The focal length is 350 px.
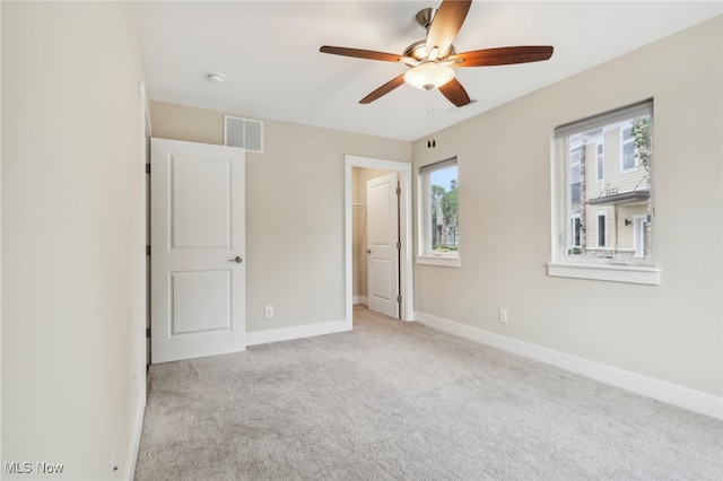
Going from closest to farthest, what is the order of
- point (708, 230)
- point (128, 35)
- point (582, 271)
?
point (128, 35) → point (708, 230) → point (582, 271)

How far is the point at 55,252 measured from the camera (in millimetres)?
755

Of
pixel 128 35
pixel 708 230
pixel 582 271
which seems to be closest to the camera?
pixel 128 35

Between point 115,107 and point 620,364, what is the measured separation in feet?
11.5

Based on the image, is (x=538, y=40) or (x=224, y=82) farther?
(x=224, y=82)

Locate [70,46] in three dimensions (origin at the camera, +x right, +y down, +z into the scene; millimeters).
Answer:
(-734, -489, 875)

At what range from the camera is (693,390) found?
7.39 ft

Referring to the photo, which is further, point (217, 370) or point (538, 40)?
point (217, 370)

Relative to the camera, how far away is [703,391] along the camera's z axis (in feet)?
7.25

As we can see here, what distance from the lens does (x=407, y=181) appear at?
472 cm

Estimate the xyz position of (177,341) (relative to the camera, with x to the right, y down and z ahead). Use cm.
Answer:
(-172, 95, 324)

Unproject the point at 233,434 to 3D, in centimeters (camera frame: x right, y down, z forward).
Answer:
(-74, 112, 201)

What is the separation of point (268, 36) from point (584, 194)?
2.79 meters

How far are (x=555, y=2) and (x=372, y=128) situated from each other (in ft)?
7.97

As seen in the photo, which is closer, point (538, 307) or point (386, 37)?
point (386, 37)

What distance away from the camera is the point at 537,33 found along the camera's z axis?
227 centimetres

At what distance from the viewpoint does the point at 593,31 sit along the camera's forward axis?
2.26 metres

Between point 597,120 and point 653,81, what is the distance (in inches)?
16.3

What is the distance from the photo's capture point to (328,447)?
1.88 m

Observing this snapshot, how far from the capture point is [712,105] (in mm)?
2160

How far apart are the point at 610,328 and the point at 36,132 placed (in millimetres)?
3355

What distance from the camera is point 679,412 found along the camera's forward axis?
87.6 inches

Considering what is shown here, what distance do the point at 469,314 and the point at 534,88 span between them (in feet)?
7.70
